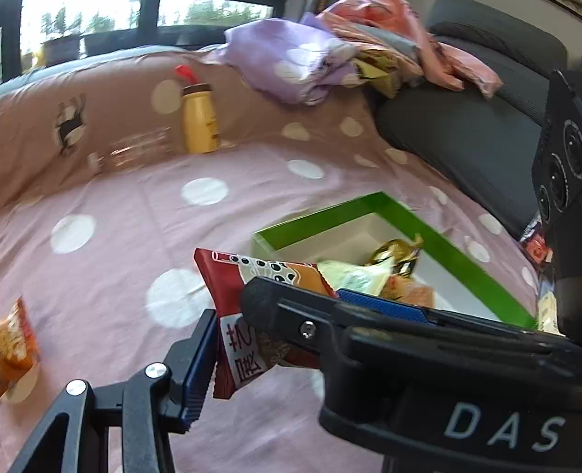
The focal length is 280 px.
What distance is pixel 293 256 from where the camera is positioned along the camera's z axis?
0.311 meters

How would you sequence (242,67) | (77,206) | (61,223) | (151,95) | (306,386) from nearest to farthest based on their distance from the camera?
(306,386) → (61,223) → (77,206) → (151,95) → (242,67)

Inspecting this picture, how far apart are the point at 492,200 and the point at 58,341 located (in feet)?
2.877

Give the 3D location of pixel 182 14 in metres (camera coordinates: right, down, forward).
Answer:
(-0.458, -0.972, 0.874)

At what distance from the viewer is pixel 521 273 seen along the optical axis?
44.4 cm

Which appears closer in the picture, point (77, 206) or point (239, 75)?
point (77, 206)

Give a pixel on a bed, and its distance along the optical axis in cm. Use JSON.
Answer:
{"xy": [104, 239], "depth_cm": 29.6}

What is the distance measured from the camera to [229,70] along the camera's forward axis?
1.666 feet

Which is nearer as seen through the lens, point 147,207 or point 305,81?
point 147,207

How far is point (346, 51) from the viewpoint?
0.550m

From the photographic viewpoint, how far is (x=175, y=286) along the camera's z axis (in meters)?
0.272

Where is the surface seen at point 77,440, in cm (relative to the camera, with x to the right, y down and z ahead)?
(-5.0, 4.7, 3.8)

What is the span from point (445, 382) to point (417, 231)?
1.085 ft

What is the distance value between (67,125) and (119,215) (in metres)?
0.240

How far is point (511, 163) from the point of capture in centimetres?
56.0

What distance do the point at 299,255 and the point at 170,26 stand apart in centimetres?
120.6

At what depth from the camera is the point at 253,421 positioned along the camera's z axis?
0.187 m

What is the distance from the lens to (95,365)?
187mm
